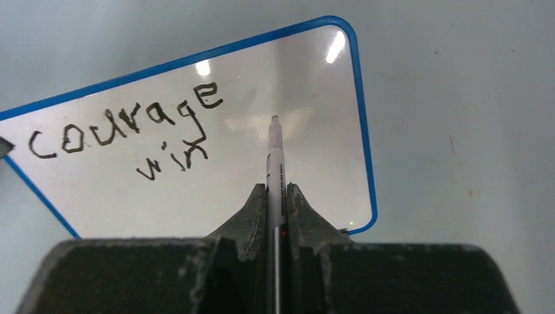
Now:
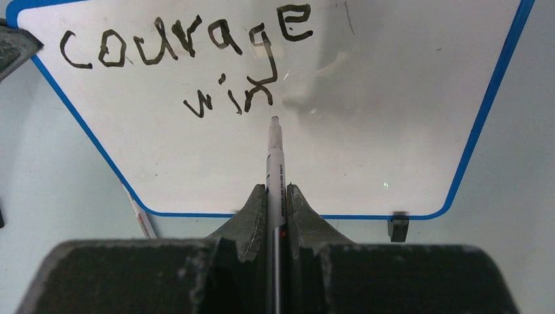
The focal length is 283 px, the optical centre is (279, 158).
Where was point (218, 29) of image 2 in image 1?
[153, 110]
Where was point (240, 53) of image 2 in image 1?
[173, 124]
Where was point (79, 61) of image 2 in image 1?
[45, 153]
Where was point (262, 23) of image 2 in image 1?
[185, 100]
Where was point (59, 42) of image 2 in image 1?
[28, 141]
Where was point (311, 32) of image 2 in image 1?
[222, 100]
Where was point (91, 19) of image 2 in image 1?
[54, 119]
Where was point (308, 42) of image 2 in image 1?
[221, 107]
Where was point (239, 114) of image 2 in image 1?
[184, 171]
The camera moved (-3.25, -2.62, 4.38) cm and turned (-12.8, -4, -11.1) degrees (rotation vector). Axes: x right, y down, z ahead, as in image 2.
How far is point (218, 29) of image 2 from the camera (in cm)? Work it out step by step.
Match in image 1: (153, 110)
Lens distortion: small
Corrected for the turn = (153, 110) rotated by (12.8, 4, 11.1) degrees = (186, 21)
Shift in x = 186 - 218 = -32 px
Pixels from centre = 186 - 279 = -93 px
Depth = (focal length × move right - pixels from centre × move ahead) / shift = (283 × (-3.25) - (-93) × 4.38) / (-32) = (-919.75 - (-407.34)) / (-32) = -512.41 / (-32) = 16.0 cm
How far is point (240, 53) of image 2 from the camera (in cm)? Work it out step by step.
Match in image 1: (173, 124)
Lens distortion: small
Corrected for the turn = (173, 124) rotated by (12.8, 4, 11.1) degrees = (204, 40)
Shift in x = 204 - 240 = -36 px
Pixels from centre = 204 - 279 = -75 px
Depth = (focal length × move right - pixels from centre × move ahead) / shift = (283 × (-3.25) - (-75) × 4.38) / (-36) = (-919.75 - (-328.5)) / (-36) = -591.25 / (-36) = 16.4 cm
